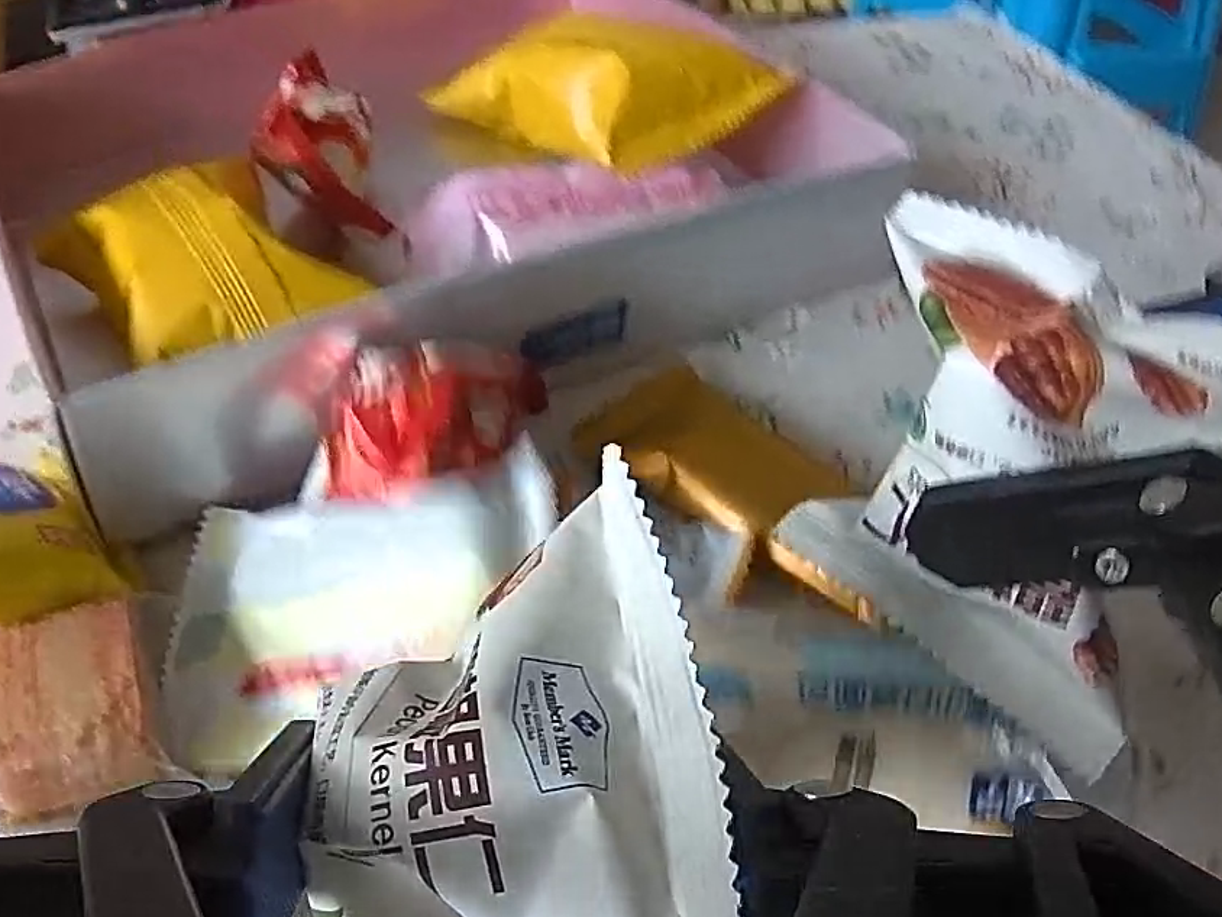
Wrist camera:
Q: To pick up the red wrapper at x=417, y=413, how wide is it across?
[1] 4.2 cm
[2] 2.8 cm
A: [2] 2.8 cm
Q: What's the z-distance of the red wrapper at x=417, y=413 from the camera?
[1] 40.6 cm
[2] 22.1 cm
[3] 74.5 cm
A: [2] 22.1 cm
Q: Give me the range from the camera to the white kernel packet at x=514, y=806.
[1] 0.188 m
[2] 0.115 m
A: [2] 0.115 m
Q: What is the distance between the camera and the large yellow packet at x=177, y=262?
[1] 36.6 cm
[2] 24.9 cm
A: [2] 24.9 cm
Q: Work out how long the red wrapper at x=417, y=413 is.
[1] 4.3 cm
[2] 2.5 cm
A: [1] 4.3 cm
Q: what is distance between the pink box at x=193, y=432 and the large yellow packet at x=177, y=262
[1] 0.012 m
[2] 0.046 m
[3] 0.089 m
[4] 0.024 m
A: [2] 0.046 m
